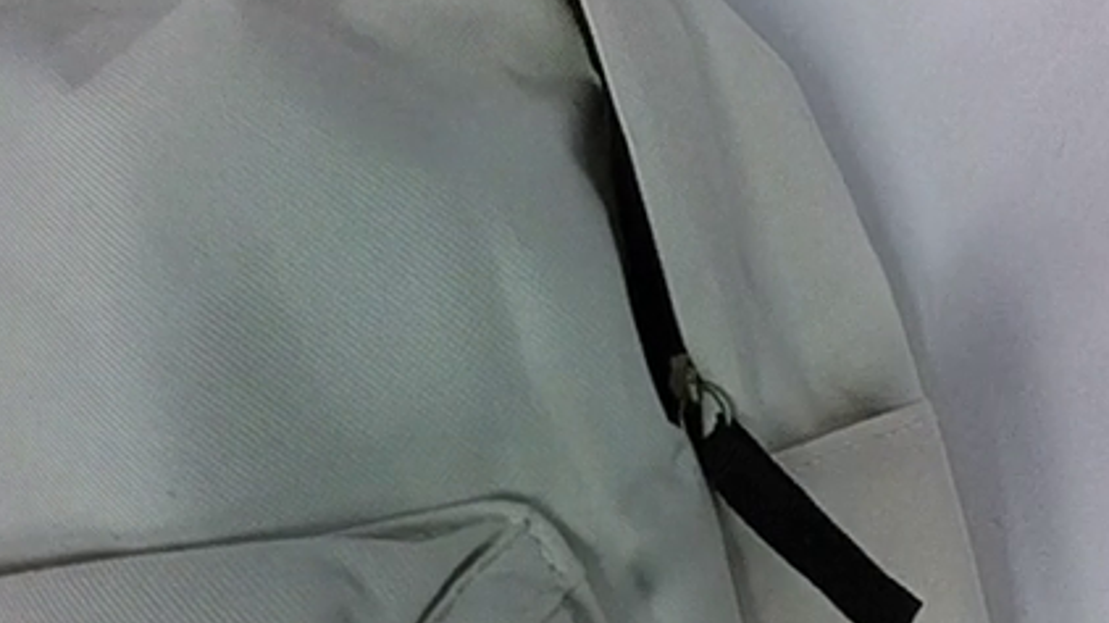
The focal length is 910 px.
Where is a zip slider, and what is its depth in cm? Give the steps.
Position in the image: (768, 500)
Edges: (753, 529), (799, 486)
Size in pixels = sqrt((799 - 753)**2 + (529 - 486)**2) = 63 px
Real size ~ 1.1 cm
Depth = focal length * real size / size in pixels = 910 * 1.1 / 63 = 15.9 cm
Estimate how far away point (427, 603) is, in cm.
13.1
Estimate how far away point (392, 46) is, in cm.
14.2
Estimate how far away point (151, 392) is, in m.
0.130
